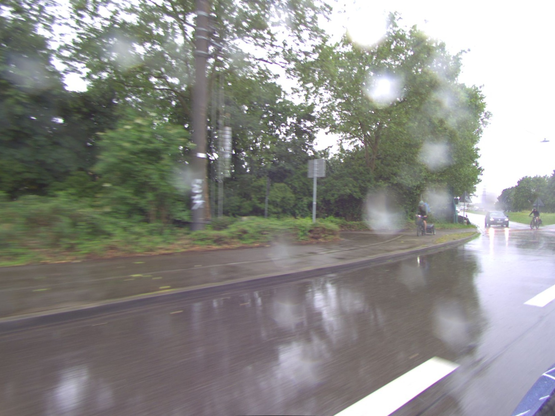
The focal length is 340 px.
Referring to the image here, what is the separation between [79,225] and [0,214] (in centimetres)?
168

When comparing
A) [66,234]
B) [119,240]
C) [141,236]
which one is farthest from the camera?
[141,236]

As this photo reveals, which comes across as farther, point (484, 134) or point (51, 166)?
point (484, 134)

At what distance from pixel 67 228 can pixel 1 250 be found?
1.46m

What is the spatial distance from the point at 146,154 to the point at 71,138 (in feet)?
38.1

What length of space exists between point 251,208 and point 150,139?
11837mm

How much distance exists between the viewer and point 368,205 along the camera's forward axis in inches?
987

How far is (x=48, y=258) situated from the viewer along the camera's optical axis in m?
7.67

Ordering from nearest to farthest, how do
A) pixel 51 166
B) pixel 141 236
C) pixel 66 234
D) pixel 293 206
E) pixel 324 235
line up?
pixel 66 234
pixel 141 236
pixel 324 235
pixel 51 166
pixel 293 206

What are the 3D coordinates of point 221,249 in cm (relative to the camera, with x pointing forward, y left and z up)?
(1029, 166, -118)

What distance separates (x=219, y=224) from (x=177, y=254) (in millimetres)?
8222

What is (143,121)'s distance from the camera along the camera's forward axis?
33.9 feet

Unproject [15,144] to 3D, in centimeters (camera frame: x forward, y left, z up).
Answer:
(1633, 1243, 289)

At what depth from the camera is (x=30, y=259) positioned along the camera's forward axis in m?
7.44

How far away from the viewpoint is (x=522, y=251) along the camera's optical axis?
1210cm

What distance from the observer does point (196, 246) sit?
10.1 metres

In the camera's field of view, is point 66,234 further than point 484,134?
No

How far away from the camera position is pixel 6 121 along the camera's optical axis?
15.7m

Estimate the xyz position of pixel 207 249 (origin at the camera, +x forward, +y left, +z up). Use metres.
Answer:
(10.03, 2.02, -1.16)

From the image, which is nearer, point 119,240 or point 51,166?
point 119,240

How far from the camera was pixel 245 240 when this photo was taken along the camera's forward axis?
11315 mm

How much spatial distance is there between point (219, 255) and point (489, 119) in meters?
49.6

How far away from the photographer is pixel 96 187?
50.4 feet
